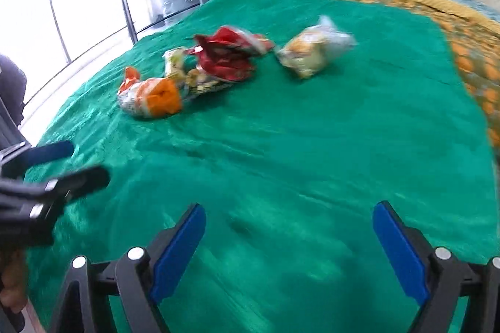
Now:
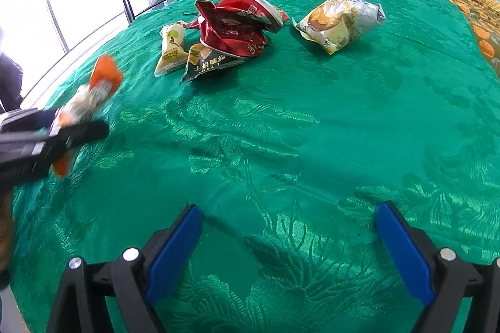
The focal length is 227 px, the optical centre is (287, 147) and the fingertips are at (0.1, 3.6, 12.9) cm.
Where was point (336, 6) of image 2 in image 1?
[311, 36]
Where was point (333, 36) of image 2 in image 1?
[309, 62]
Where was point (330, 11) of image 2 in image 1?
[306, 41]
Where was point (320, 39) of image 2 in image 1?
[297, 65]
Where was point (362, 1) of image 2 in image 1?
[334, 31]
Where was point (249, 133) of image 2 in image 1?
[235, 142]
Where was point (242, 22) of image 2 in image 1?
[232, 51]
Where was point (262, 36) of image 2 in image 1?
[249, 63]
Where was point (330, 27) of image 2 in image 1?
[306, 54]
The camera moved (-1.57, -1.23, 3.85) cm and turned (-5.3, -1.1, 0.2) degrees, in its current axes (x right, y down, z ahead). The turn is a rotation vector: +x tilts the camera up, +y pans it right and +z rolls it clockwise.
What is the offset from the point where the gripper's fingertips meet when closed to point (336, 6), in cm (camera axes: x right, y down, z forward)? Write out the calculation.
In image 1: (311, 36)
Lens distortion: too large to triangulate
Depth ≈ 20.0 cm
Right of the camera ≈ 5.2 cm
Down from the camera ≈ -14.7 cm
Offset = (right, down, depth) - fingertips = (5.2, -14.7, 20.0) - (0.1, 3.6, 12.9) = (5.1, -18.3, 7.1) cm
Would closing now pinch that exact spot? no
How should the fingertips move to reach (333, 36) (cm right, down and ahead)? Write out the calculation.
In image 1: (309, 62)
Lens distortion: too large to triangulate
Depth ≈ 19.6 cm
Right of the camera ≈ 4.4 cm
Down from the camera ≈ -10.7 cm
Offset = (right, down, depth) - fingertips = (4.4, -10.7, 19.6) - (0.1, 3.6, 12.9) = (4.3, -14.3, 6.7) cm
Would closing now pinch that exact spot? no
